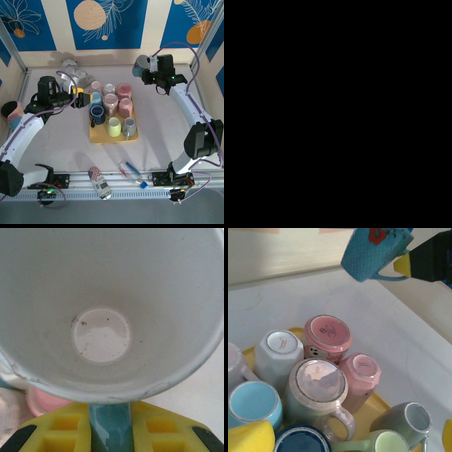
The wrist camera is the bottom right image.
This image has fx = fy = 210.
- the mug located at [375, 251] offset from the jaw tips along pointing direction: 26.5 cm
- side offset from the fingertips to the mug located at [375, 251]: right by 2.7 cm
